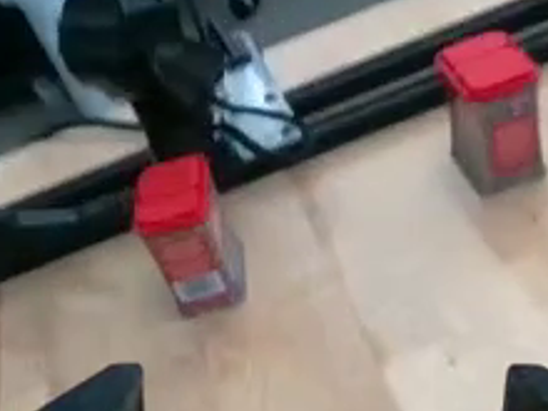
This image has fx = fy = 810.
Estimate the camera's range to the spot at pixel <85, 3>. The spot at pixel <85, 3> sits about 53.2 centimeters away.
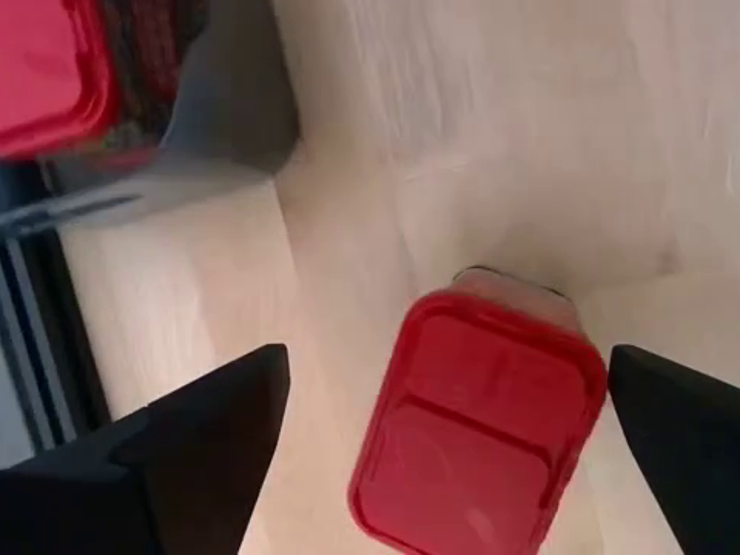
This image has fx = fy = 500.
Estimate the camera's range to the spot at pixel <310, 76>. The spot at pixel <310, 76> sits about 19.8 centimeters away.
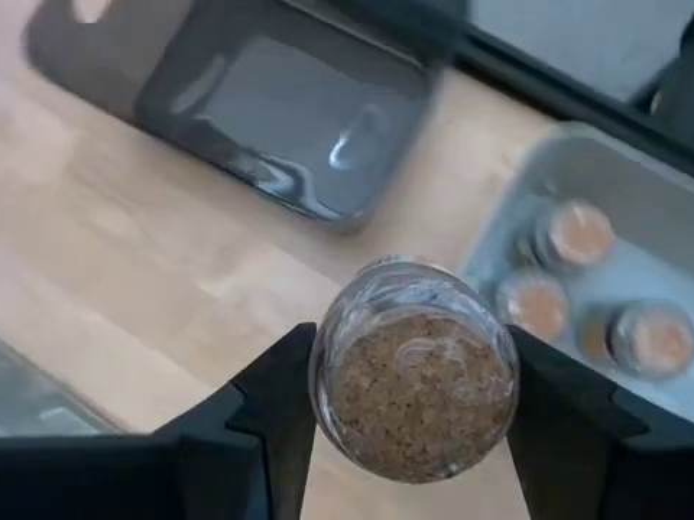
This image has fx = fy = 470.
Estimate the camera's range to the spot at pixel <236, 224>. The spot at pixel <236, 224> sits about 30.0 centimeters away.
